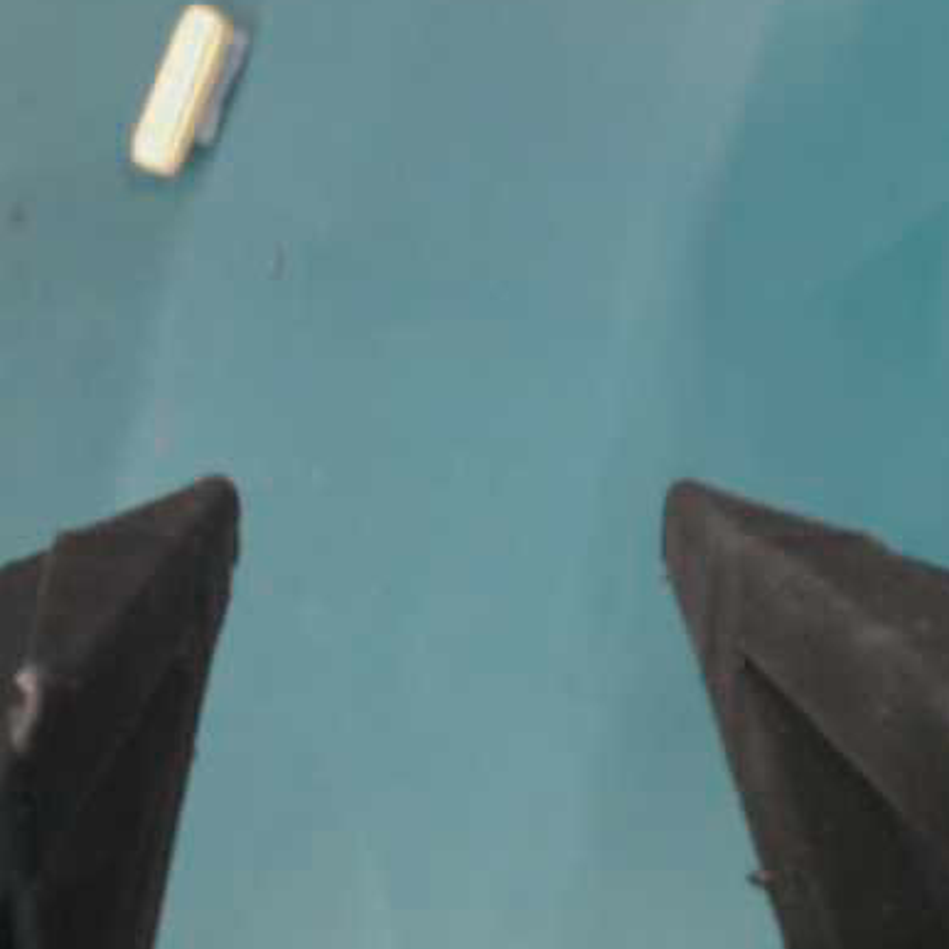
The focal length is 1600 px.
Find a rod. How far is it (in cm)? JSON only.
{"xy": [188, 87], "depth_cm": 24.1}
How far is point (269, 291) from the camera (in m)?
0.248
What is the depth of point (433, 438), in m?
0.249
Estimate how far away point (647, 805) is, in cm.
24.8
